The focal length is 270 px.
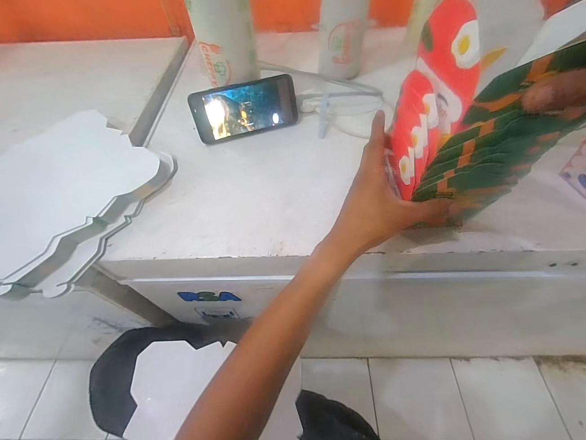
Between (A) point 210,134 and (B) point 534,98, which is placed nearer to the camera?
(B) point 534,98

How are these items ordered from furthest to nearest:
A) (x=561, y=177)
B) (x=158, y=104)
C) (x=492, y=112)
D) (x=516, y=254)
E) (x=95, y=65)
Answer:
1. (x=95, y=65)
2. (x=158, y=104)
3. (x=561, y=177)
4. (x=516, y=254)
5. (x=492, y=112)

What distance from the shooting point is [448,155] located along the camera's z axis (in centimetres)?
23.5

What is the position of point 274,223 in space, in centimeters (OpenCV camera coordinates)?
(-2.5, 0.5, 36.1)

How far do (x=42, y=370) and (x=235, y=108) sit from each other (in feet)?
4.361

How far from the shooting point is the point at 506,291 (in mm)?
714

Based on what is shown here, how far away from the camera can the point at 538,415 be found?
0.914 metres

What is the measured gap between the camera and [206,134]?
1.459 ft

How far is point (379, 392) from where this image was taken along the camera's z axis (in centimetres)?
93.0

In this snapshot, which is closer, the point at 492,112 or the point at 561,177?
the point at 492,112

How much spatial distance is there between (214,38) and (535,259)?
52.4 centimetres

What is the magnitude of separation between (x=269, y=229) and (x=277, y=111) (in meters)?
0.223

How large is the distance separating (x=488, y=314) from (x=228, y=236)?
0.826 meters

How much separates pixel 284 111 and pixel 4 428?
1.443 metres

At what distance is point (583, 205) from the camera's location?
361 mm

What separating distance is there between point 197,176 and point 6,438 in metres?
1.284

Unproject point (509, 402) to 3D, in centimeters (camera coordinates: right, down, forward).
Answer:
(77.8, 65.4, 95.7)

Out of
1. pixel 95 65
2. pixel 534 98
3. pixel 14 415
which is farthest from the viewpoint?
pixel 14 415

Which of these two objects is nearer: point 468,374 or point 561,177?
point 561,177

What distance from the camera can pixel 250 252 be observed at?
1.112 ft

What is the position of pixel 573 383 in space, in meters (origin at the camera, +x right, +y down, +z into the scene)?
(0.994, 0.577, 0.945)

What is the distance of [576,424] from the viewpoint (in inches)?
34.06

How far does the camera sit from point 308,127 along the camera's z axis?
18.37 inches
